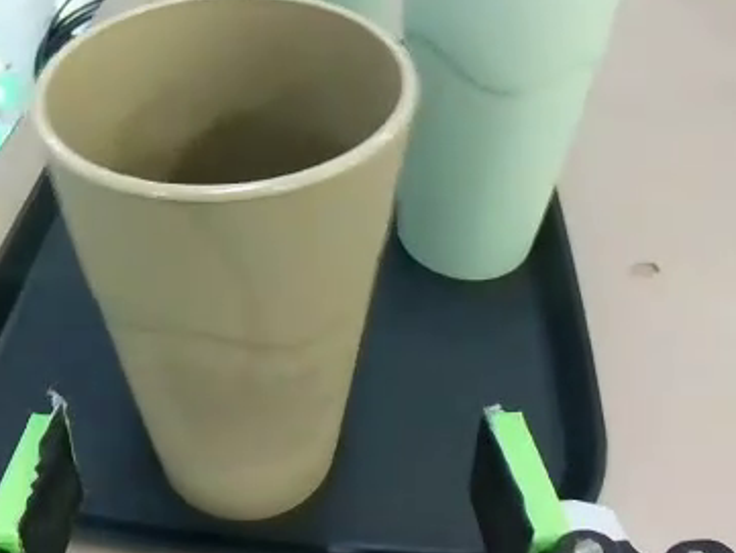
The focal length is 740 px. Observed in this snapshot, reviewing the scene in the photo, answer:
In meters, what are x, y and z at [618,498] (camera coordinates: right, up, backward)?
(0.098, -0.086, -0.267)

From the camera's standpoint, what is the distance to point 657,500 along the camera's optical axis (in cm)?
26.6

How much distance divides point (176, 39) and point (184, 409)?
0.324 ft

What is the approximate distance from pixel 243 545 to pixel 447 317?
133 mm

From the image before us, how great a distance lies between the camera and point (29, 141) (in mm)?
386

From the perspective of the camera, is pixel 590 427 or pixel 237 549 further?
pixel 590 427

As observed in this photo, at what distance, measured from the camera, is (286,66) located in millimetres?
195

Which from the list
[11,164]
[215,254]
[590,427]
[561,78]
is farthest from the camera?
[11,164]

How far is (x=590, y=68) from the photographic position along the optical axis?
0.258m

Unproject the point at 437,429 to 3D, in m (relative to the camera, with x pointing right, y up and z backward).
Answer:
(0.027, -0.058, -0.279)

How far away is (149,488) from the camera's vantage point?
250 mm

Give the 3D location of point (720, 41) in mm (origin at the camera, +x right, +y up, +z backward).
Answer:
(295, 183, -539)

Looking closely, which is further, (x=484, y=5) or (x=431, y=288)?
(x=431, y=288)

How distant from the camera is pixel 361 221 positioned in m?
0.151

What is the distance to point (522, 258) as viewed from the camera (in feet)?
1.111

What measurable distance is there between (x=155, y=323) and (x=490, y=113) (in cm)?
15.5

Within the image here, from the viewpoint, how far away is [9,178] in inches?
14.29

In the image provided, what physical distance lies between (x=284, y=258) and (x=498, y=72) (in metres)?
0.139

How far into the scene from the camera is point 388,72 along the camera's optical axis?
17.2 centimetres

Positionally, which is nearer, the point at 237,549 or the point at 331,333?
the point at 331,333

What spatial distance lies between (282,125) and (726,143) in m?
0.347

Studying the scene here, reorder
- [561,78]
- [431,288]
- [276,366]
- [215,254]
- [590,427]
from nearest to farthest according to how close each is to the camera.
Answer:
[215,254] → [276,366] → [561,78] → [590,427] → [431,288]

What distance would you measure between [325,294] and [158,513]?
13.1cm
